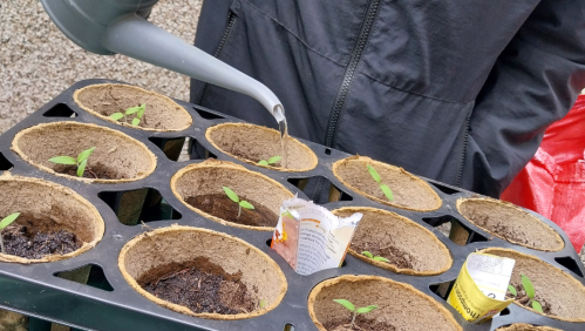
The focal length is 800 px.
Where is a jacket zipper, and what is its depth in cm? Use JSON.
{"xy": [220, 48], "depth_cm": 55.7}
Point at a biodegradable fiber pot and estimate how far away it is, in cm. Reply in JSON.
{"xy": [203, 248], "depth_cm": 41.1}
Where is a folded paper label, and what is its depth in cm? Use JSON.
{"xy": [312, 236], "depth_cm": 39.3}
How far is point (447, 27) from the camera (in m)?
0.510
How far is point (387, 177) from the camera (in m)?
0.530
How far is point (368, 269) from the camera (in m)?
0.409
